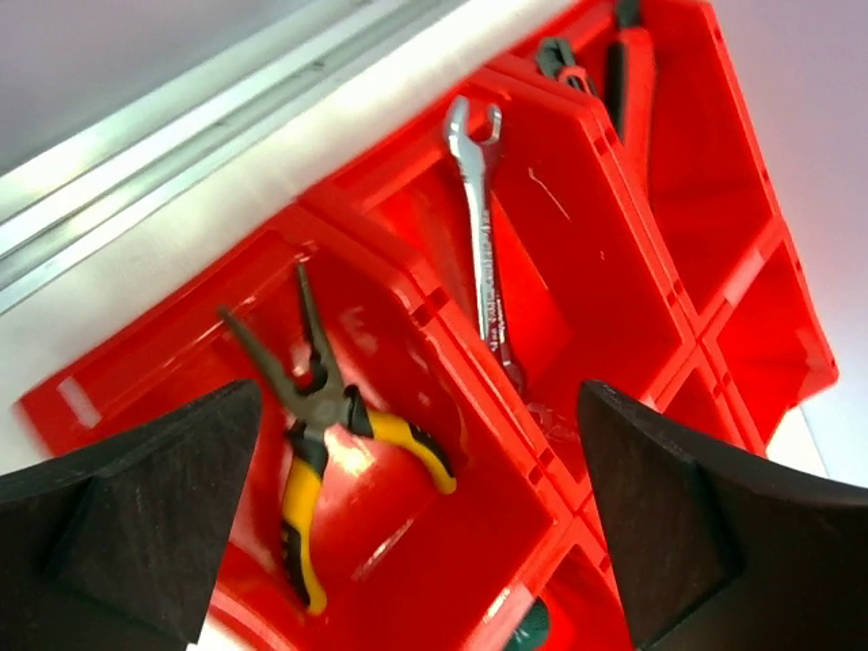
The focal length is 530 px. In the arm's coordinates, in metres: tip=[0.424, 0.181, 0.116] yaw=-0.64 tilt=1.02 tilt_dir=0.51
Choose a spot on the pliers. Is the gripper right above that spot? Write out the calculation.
Pliers: at (327, 403)
Where the gripper would land: (323, 375)
Offset right in the picture ≈ 0.001 m
Offset up in the picture ≈ -0.011 m
Picture right, in the arm's axes = (cos(yaw), sin(yaw)) = (cos(-0.64), sin(-0.64)) = (0.802, -0.597)
Picture up, in the arm's axes = (-sin(yaw), cos(yaw)) = (0.597, 0.802)
Move = offset right * picture right + offset up * picture up = 0.001 * (0.802, -0.597) + (-0.011) * (0.597, 0.802) = (-0.006, -0.009) m
Goal = tip + move = (0.424, 0.181) + (-0.006, -0.009) = (0.418, 0.172) m
Distance to move = sqrt((-0.006)^2 + (-0.009)^2) = 0.011 m
Lined up (within 0.02 m)? 0.011 < 0.02, so yes
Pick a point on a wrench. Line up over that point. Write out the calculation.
Wrench: at (478, 156)
Where the gripper would land: (323, 375)
Offset right in the picture ≈ 0.069 m
Offset up in the picture ≈ 0.096 m
Picture right, in the arm's axes = (cos(yaw), sin(yaw)) = (cos(-0.64), sin(-0.64)) = (0.802, -0.597)
Picture up, in the arm's axes = (-sin(yaw), cos(yaw)) = (0.597, 0.802)
Move = offset right * picture right + offset up * picture up = 0.069 * (0.802, -0.597) + 0.096 * (0.597, 0.802) = (0.113, 0.036) m
Goal = tip + move = (0.424, 0.181) + (0.113, 0.036) = (0.537, 0.217) m
Distance to move = sqrt(0.113^2 + 0.036^2) = 0.119 m
Lined up already (within 0.02 m)? 0.119 >= 0.02, so no
